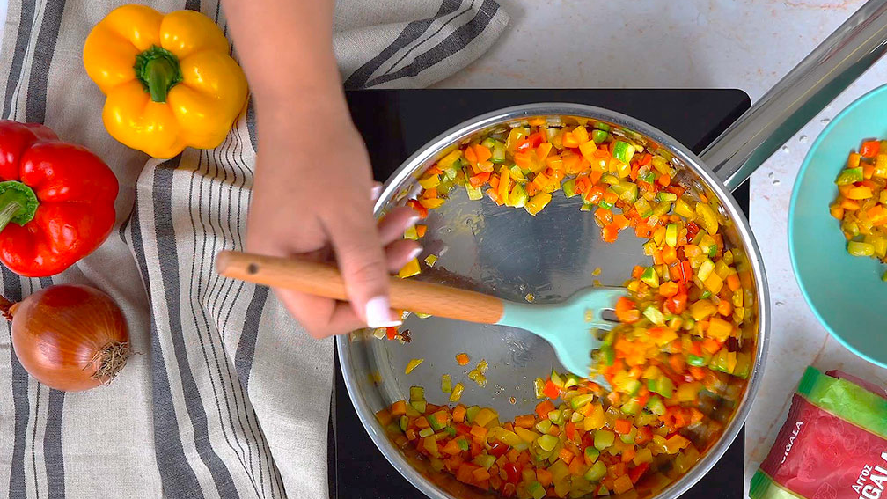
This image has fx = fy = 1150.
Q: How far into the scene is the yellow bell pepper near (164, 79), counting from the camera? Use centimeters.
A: Approximately 75.7 cm.
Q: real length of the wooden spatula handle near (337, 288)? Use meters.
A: Approximately 0.150 m.
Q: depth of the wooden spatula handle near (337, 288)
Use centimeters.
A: Approximately 59.6 cm.
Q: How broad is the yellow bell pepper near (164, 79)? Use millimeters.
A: Approximately 101 mm.
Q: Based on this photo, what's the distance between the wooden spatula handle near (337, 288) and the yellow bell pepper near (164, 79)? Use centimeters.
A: Approximately 25.6 cm.
